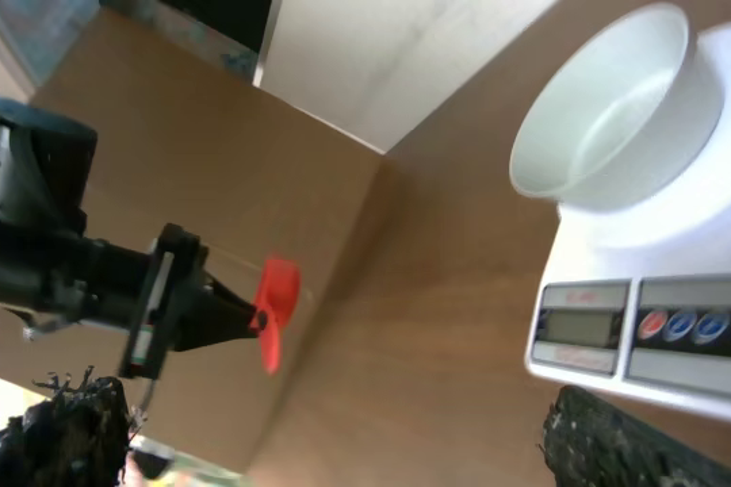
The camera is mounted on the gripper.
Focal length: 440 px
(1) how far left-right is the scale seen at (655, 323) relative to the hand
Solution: Right by 6.4 inches
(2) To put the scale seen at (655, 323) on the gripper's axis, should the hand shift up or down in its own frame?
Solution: Down
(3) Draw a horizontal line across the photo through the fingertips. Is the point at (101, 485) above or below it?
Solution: Below
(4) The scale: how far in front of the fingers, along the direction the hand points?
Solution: Approximately 4.7 inches
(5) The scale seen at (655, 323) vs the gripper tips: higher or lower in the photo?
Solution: Higher
